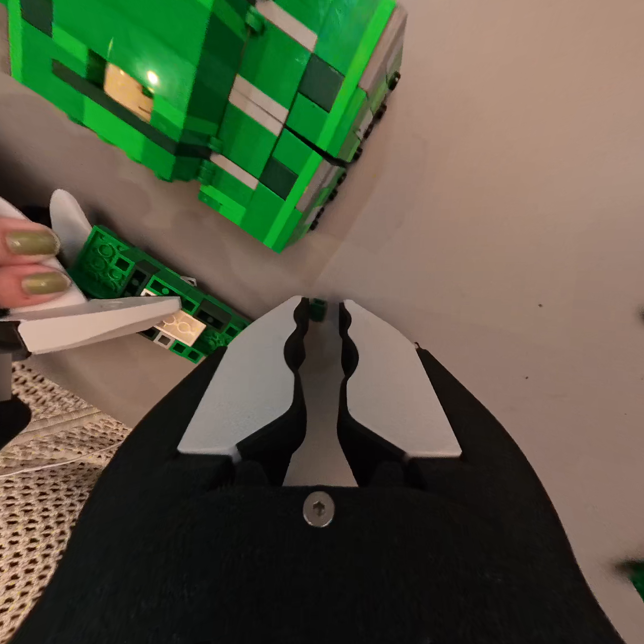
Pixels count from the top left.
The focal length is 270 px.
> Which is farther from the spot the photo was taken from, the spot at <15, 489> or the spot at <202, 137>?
spot at <15, 489>
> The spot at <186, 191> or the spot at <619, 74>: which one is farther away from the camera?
spot at <186, 191>
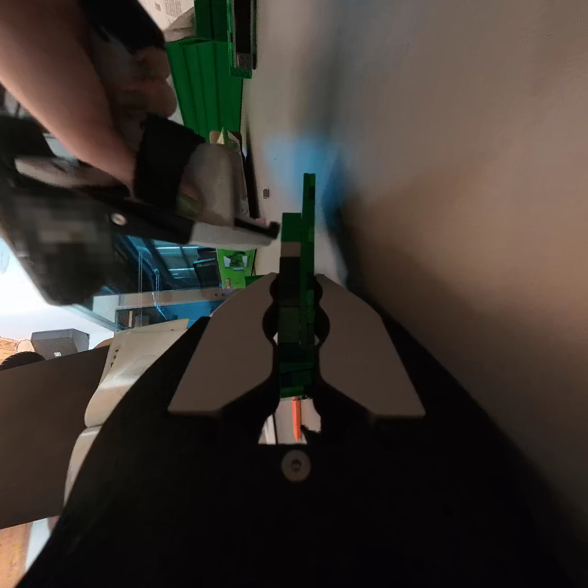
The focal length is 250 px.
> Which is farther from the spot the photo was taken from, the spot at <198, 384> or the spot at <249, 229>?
spot at <249, 229>
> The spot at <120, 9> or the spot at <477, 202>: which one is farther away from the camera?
spot at <120, 9>
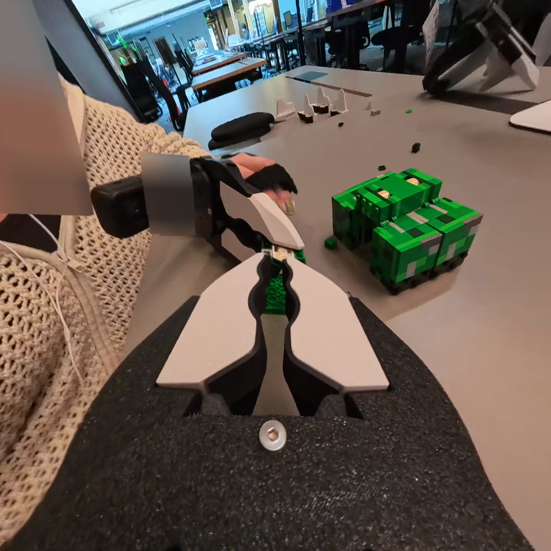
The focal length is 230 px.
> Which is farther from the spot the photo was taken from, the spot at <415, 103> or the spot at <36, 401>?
spot at <415, 103>
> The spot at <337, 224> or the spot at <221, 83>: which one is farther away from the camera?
spot at <221, 83>
